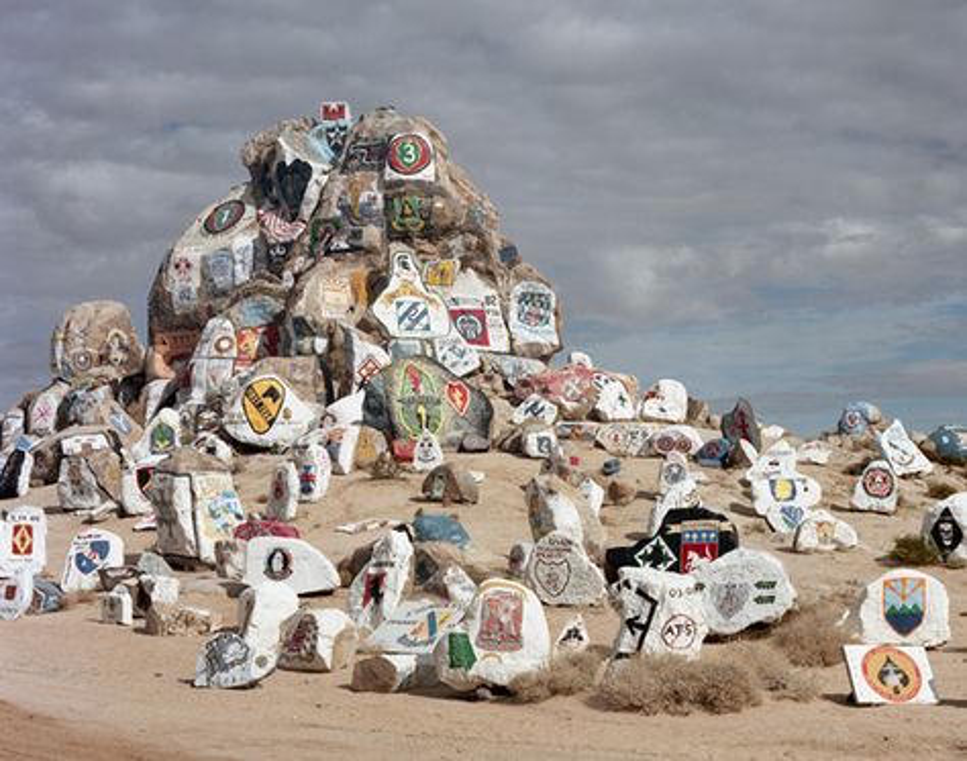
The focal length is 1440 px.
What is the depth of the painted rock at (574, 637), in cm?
1145.3
